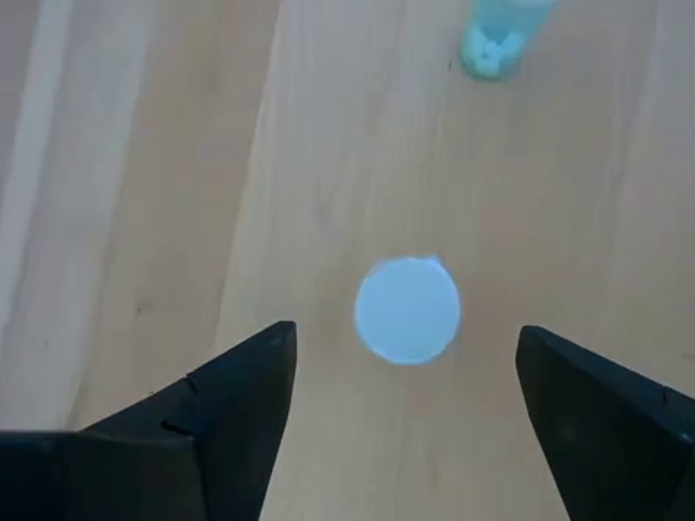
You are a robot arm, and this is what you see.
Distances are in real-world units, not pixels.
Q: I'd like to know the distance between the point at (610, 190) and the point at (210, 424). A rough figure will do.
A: My estimate is 17 cm.
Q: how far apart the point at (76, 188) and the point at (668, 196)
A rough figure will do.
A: About 23 cm apart.
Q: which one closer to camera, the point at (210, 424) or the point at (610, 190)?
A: The point at (210, 424), I think.
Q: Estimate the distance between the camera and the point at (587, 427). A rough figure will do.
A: 8 cm.
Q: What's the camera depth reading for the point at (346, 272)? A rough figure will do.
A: Roughly 18 cm from the viewpoint.
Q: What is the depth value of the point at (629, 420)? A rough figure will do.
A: It's about 7 cm away.
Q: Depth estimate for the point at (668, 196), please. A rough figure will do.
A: 17 cm or so.
